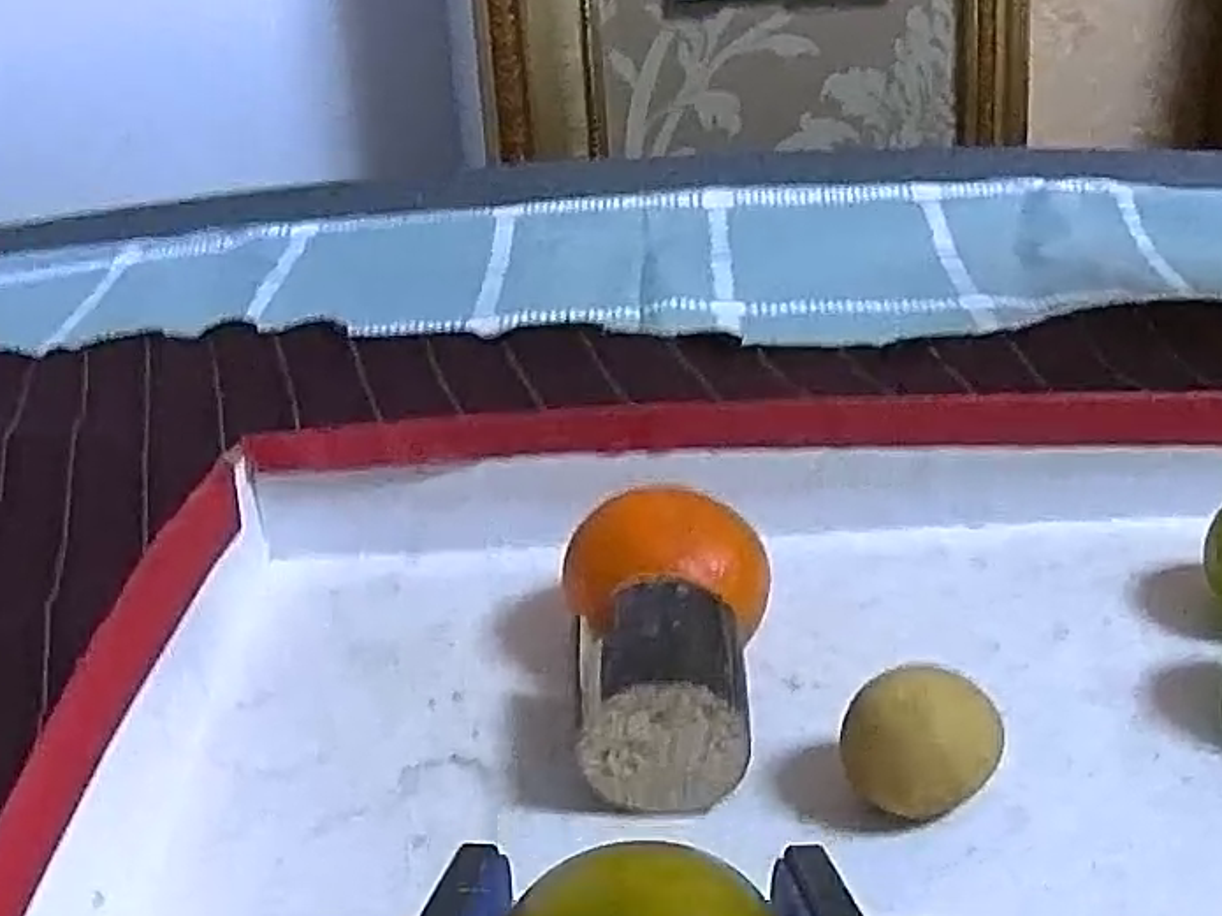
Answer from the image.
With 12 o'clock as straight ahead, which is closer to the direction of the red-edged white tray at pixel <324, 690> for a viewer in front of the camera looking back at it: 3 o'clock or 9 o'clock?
3 o'clock
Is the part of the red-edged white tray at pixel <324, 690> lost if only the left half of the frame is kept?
No
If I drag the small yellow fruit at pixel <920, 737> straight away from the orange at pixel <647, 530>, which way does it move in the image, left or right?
Right
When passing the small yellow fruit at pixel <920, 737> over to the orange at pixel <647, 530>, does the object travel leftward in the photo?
Yes
